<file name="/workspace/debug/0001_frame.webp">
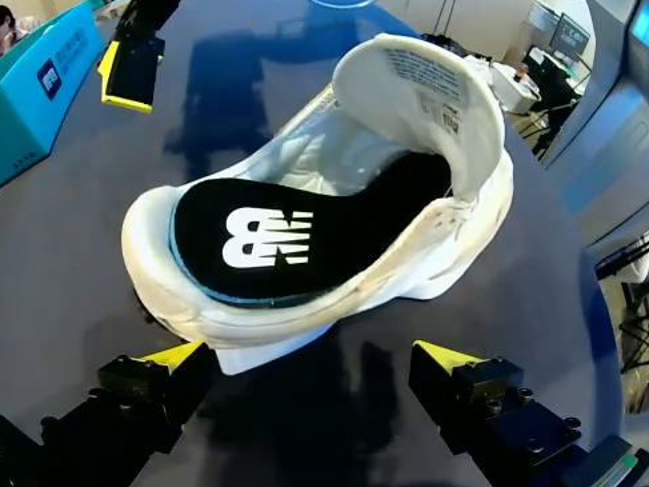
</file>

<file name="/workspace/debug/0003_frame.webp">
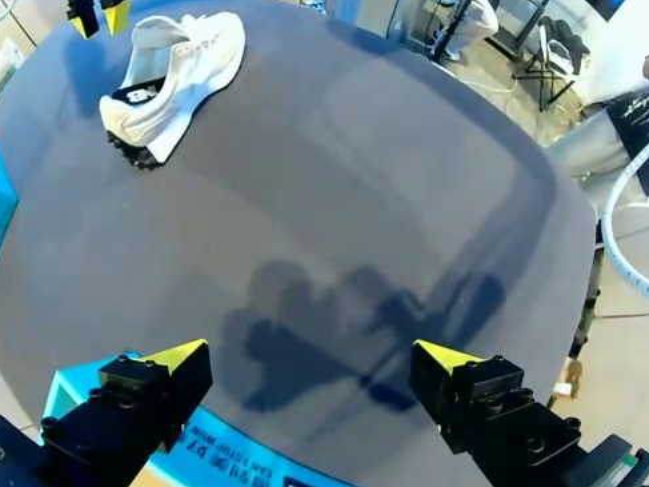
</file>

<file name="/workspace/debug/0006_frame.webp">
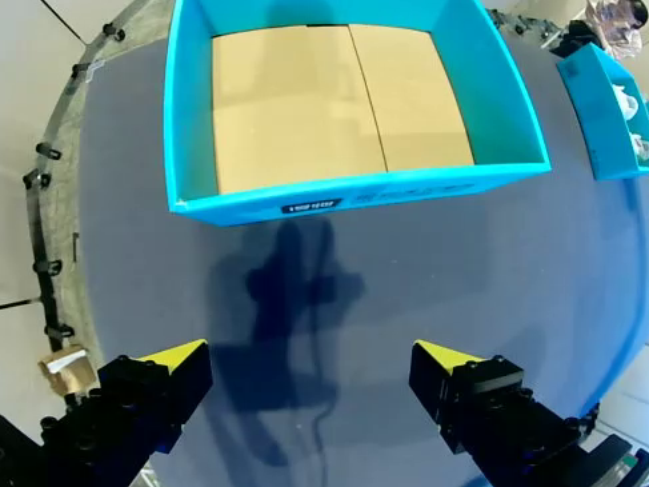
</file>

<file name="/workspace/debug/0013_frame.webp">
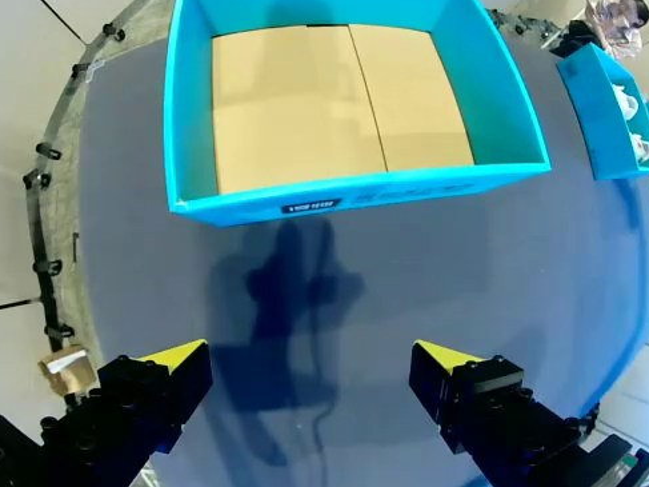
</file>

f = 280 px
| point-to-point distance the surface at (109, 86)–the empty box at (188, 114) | 271 mm |
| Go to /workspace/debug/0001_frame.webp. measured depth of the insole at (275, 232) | 128 mm |
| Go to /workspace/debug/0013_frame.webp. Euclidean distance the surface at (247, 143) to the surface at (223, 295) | 190 mm |
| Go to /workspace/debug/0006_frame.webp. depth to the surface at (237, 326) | 327 mm |
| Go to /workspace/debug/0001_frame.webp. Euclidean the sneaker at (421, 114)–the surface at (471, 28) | 2560 mm |
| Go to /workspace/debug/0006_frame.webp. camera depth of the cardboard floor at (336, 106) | 340 mm |
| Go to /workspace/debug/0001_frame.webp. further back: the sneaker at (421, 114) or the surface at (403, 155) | The surface at (403, 155) |
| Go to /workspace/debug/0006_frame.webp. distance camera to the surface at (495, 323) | 368 mm |
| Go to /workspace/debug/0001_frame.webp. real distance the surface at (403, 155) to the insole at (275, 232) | 88 mm |
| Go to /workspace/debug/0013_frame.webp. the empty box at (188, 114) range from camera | 224 mm |
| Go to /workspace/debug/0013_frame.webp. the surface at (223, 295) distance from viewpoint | 326 mm |
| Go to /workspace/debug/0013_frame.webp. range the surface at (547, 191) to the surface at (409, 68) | 324 mm |
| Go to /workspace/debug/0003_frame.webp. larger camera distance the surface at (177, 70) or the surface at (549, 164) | The surface at (549, 164) |
